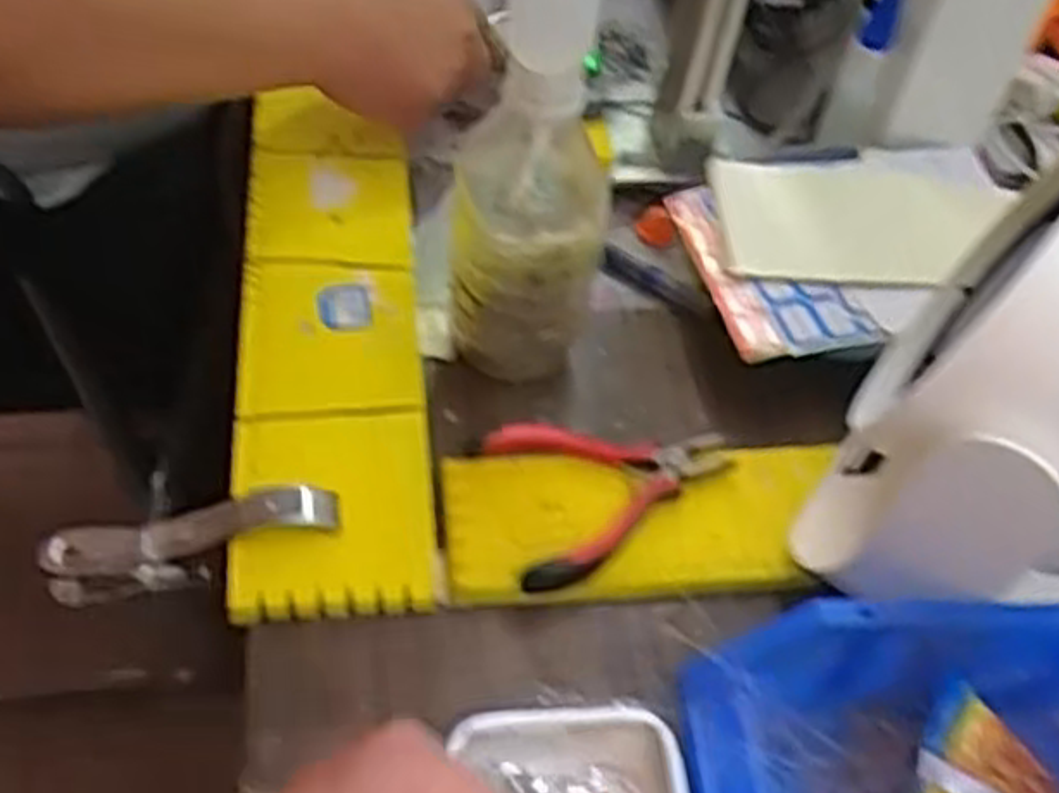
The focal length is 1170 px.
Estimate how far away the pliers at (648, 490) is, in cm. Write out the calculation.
Edge pixels: (481, 455), (728, 455)
Physical size parallel to the image plane ≈ 10.8 cm
Apparent size = 728 - 481 = 247 px
Distance = focal length × physical size / apparent size = 1170 × 10.8 / 247 = 51.2 cm
